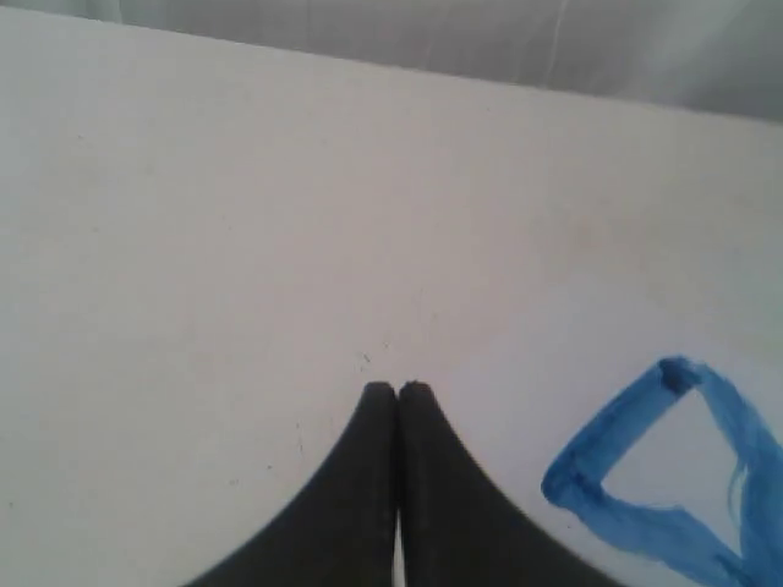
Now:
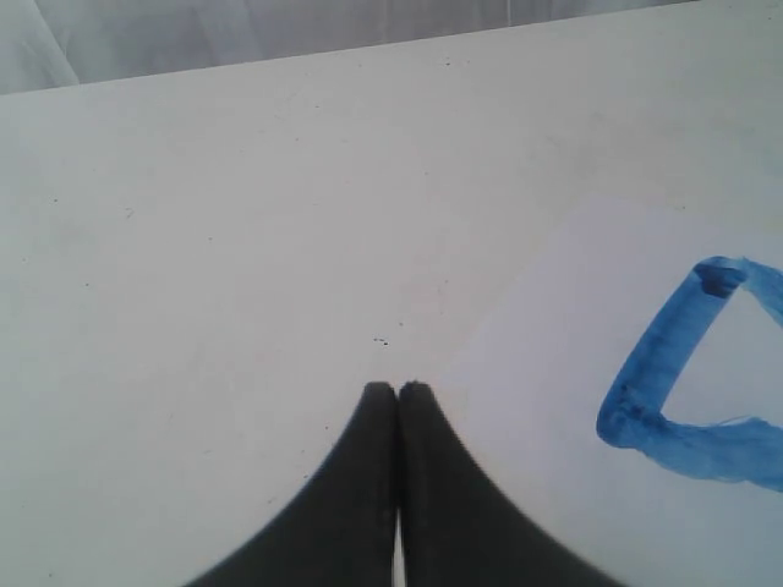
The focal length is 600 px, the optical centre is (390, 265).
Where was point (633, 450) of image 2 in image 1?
[569, 512]
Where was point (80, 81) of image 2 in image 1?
[123, 20]
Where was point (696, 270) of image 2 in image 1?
[660, 365]
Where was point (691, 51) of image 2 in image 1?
[702, 158]
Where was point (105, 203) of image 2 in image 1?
[130, 153]
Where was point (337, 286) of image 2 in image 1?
[336, 293]
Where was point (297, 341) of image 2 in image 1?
[290, 336]
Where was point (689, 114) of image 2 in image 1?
[686, 216]
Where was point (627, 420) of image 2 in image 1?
[570, 483]
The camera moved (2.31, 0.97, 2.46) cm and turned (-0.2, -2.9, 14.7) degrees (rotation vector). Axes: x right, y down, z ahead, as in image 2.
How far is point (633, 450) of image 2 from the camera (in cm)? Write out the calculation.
Match in image 1: (569, 512)
Lens distortion: small
Corrected for the turn = (569, 512) rotated by (0.2, 2.9, -14.7) degrees = (660, 456)
Shift in x = 660 - 633 = 27 px
Pixels from centre = 660 - 390 = 270 px
Depth = (focal length · move right - pixels from centre · move ahead) / shift = (600 · 2.31 - 270 · 2.46) / 27 = (1386 - 664.2) / 27 = 721.8 / 27 = 26.7 cm
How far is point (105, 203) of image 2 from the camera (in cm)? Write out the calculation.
Match in image 1: (130, 153)
Lens distortion: small
Corrected for the turn = (130, 153) rotated by (0.2, 2.9, -14.7) degrees = (145, 218)
Shift in x = 145 - 105 = 40 px
Pixels from centre = 145 - 390 = -245 px
Depth = (focal length · move right - pixels from centre · move ahead) / shift = (600 · 2.31 - (-245) · 2.46) / 40 = (1386 - (-602.7)) / 40 = 1988.7 / 40 = 49.7 cm
